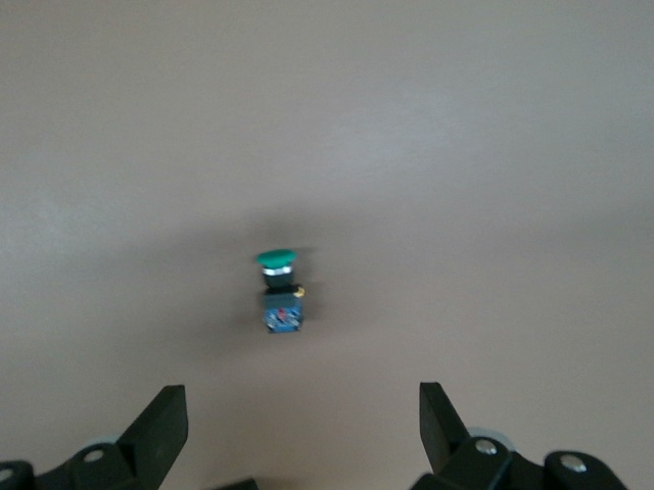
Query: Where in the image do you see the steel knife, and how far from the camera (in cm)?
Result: I can't spot any steel knife.
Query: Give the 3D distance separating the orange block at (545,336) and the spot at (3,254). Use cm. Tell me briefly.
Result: I don't see the orange block anywhere in the frame.
